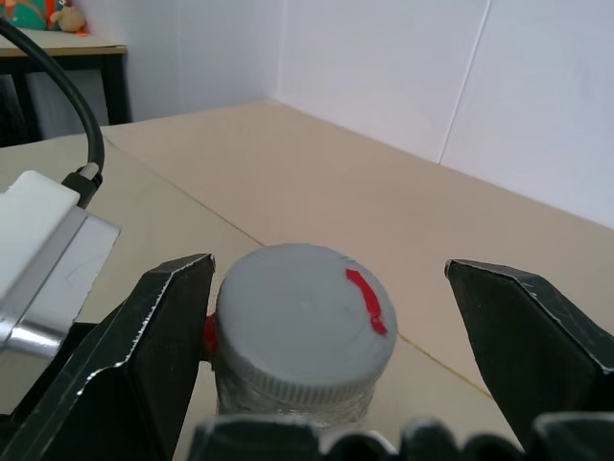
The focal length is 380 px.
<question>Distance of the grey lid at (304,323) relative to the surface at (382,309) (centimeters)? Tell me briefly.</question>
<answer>1.9 centimetres or so.</answer>
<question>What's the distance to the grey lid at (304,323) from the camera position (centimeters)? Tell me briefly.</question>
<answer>8.0 centimetres or so.</answer>
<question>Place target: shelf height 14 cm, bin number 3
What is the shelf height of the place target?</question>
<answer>14 cm</answer>
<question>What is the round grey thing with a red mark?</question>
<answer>It is the screw cap of a clear container.</answer>
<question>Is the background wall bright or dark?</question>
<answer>Bright</answer>
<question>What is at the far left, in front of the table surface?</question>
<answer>a white and silver device with a cable</answer>
